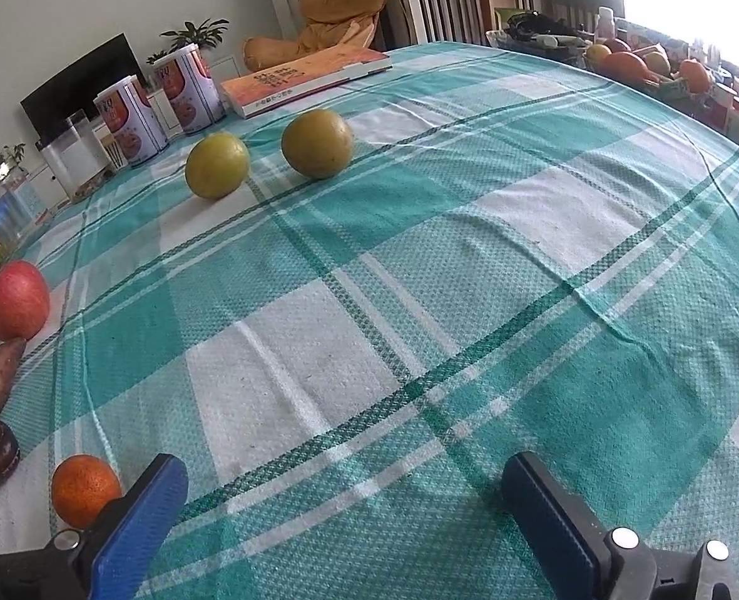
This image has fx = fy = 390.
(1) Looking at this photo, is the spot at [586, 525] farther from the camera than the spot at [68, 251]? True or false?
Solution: false
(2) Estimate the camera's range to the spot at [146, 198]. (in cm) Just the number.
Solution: 32.6
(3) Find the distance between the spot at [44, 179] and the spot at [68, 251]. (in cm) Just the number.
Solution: 260.2
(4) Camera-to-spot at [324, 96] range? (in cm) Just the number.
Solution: 41.3
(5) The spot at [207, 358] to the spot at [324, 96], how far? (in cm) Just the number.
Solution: 36.8
